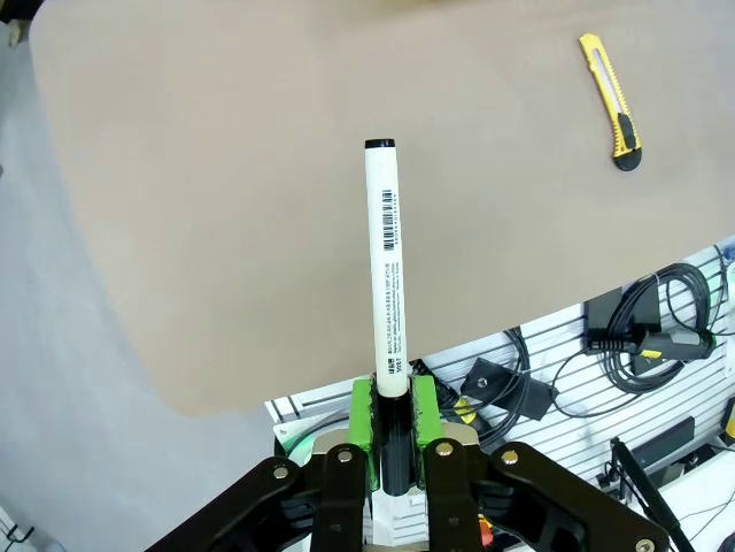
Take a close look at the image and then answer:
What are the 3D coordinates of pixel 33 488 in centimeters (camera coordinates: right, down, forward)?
(-217.2, 136.8, 183.5)

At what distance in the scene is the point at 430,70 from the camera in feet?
1.16

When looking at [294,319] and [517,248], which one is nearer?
[517,248]

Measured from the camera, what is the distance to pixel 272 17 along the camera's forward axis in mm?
344

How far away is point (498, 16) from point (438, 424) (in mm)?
382

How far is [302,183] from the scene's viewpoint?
391 mm

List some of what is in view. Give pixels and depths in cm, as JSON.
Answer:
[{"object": "white marker", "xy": [381, 254], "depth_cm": 12.5}]

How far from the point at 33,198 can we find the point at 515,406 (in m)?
1.84

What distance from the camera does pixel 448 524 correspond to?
2.95 inches

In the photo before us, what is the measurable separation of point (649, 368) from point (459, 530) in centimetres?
68.0

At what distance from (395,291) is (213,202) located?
1.077 ft

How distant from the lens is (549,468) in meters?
0.09

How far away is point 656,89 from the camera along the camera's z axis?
0.34m

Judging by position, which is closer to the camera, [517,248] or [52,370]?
[517,248]

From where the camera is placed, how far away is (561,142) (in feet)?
1.19

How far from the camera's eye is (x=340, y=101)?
367mm

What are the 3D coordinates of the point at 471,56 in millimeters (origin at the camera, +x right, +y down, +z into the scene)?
(101, -210, 346)

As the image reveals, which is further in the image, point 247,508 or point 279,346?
point 279,346
